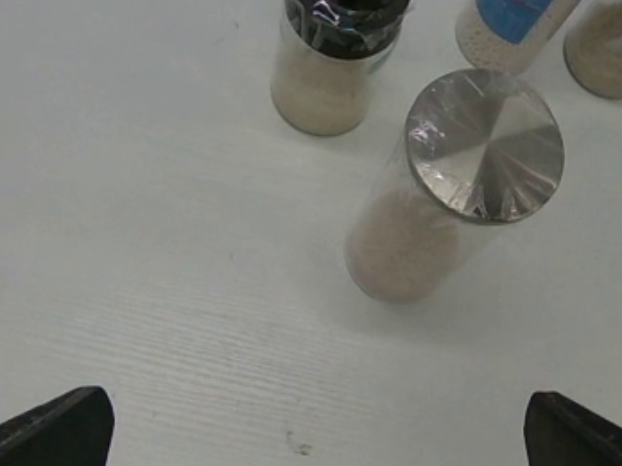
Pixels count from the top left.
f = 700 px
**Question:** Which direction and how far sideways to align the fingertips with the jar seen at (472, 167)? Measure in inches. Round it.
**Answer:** Right: 2 in

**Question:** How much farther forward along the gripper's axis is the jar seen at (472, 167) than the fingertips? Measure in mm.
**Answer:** 142 mm

